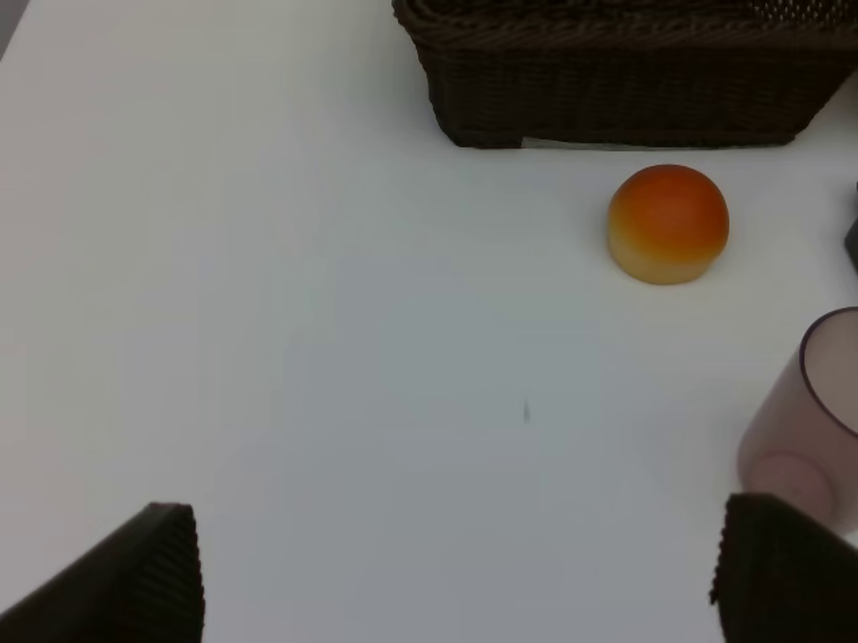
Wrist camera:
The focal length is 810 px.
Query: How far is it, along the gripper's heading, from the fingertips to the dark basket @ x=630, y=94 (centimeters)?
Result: 38.8 centimeters in the pointing direction.
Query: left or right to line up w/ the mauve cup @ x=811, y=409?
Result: Right, that's it.
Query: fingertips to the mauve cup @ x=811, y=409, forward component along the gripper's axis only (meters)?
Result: 0.167 meters or so.
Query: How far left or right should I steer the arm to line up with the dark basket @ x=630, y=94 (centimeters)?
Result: Looks like 11.2 centimeters to the right.
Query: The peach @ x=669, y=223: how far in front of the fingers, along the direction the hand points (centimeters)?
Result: About 32.4 centimeters along the axis.
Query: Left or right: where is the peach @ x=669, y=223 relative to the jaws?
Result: I'm going with right.
